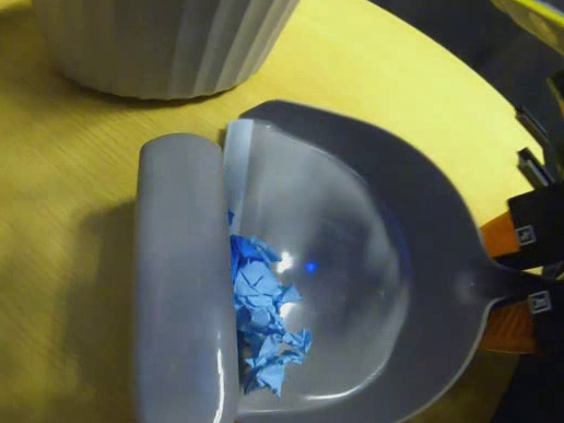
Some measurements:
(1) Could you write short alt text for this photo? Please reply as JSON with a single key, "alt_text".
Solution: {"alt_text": "A grey dustpan holding crumpled blue scraps on a yellowish wood-grain table, with a ribbed container nearby."}
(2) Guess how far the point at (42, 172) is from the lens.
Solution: The depth is 7.0 inches.
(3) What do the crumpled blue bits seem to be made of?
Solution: They look like they are made of paper.
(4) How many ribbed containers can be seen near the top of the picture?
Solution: Just one
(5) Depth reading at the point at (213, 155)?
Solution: That's 5.6 inches.
